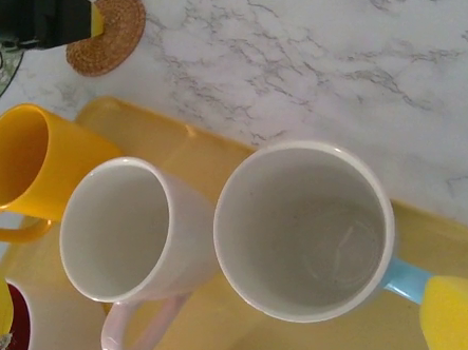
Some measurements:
Query: If a depth cutoff kept only the closer of the yellow cup at x=34, y=157 and the pink handle at x=118, y=318, would the yellow cup at x=34, y=157 be cut out?
Result: yes
Query: If the yellow cup at x=34, y=157 tows the pink handle at x=118, y=318 behind it, which way is the pair heading in the image, right or left?
Result: left
Query: If the picture were rotated 90 degrees to the left, would the light blue cup at x=305, y=236 sit above or below the yellow cup at x=34, y=157?
Result: above
Query: To keep a tool well away from the light blue cup at x=305, y=236, on which side of the pink handle at x=118, y=318 should it wait, left or right in the image?
Result: left
Query: If someone wrongly assumed the pink handle at x=118, y=318 and the yellow cup at x=34, y=157 were equally far from the camera, would they overestimate or underestimate how big the pink handle at x=118, y=318 is compared with the yellow cup at x=34, y=157?
Result: overestimate
